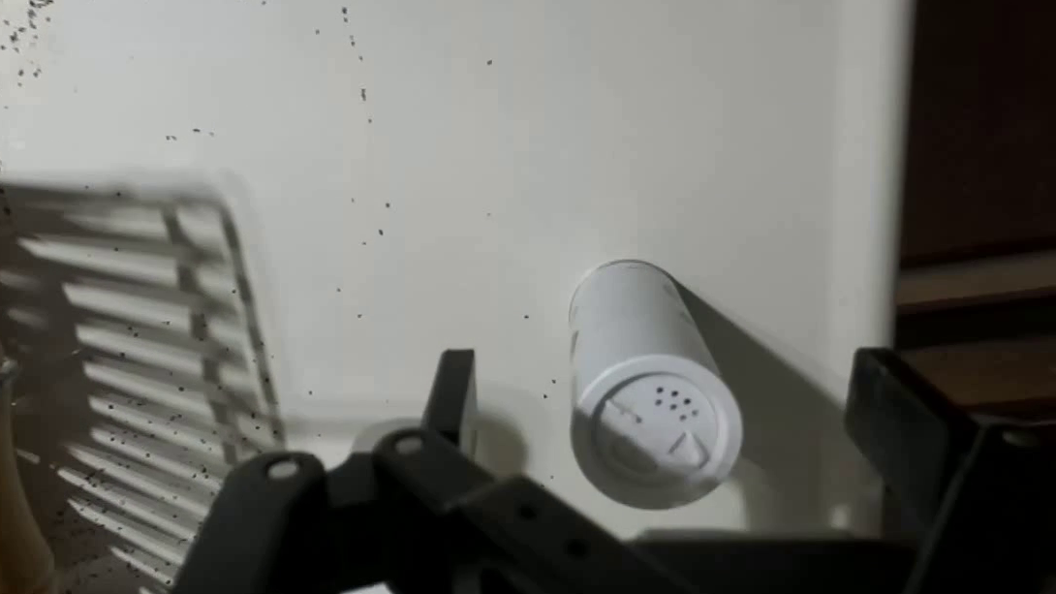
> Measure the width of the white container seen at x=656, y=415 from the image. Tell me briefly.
The physical width of the white container seen at x=656, y=415 comes out to 4 cm.
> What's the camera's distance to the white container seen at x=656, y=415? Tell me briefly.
The white container seen at x=656, y=415 sits 17 cm from the camera.
